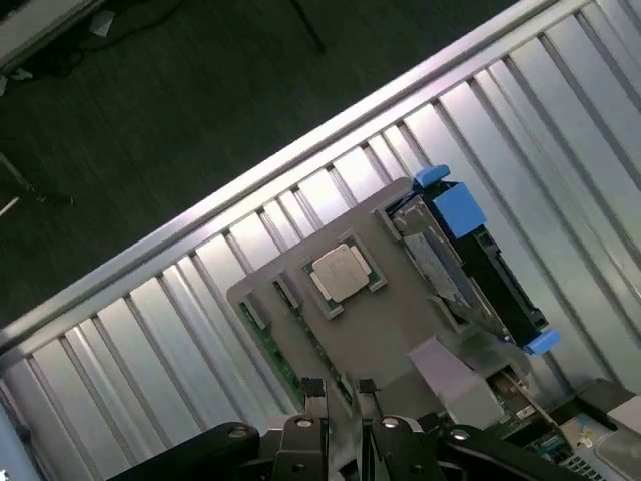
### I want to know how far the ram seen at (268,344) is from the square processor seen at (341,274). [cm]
9.1 cm

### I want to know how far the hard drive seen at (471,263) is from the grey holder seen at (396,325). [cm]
16.0 cm

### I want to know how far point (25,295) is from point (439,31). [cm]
154.8 cm

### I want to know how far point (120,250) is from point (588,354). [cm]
123.9 cm

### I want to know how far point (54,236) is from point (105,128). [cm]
38.4 cm

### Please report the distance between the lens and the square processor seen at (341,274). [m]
0.359 m

